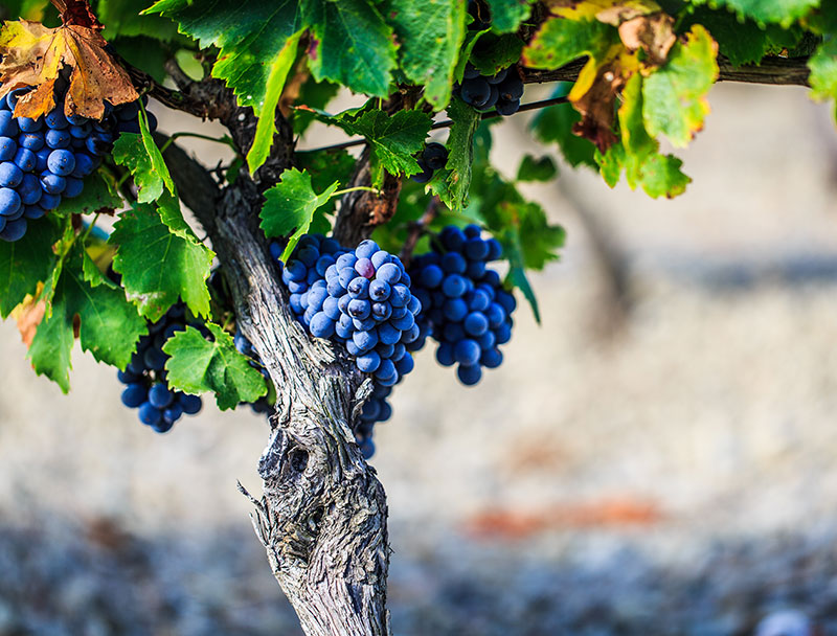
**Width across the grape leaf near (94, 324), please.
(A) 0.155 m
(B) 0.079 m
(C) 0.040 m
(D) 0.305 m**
B

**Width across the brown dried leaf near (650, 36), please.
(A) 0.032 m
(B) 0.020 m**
A

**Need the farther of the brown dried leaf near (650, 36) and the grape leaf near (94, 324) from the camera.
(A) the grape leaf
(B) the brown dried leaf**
A

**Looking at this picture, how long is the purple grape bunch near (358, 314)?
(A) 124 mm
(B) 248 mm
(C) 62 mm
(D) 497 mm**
A

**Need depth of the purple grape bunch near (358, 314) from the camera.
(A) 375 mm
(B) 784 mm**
B

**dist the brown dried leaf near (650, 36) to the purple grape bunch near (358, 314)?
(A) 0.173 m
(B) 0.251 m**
B

